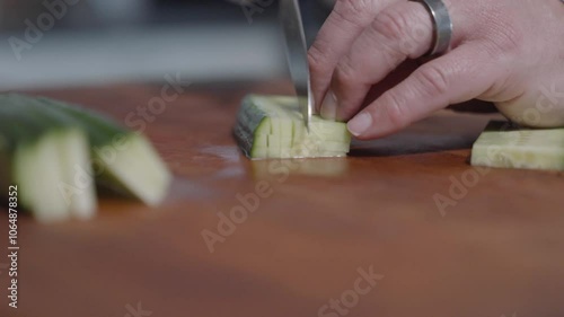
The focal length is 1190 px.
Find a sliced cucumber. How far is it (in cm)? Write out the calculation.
Pixel: (120, 155)
Edge pixels: (40, 98), (164, 196)
Apparent size = sqrt((164 - 40)**2 + (196 - 98)**2) = 158 px
Real size ~ 5.0 cm
Distance from the camera = focal length * real size / apparent size = 1190 * 5.0 / 158 = 37.7 cm
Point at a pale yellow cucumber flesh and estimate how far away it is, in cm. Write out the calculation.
Pixel: (287, 131)
Edge pixels: (237, 120), (349, 143)
Apparent size = sqrt((349 - 237)**2 + (143 - 120)**2) = 114 px
Real size ~ 4.2 cm
Distance from the camera = focal length * real size / apparent size = 1190 * 4.2 / 114 = 43.8 cm
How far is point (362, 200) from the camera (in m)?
0.389
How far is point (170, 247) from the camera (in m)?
0.346
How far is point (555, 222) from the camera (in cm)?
37.6
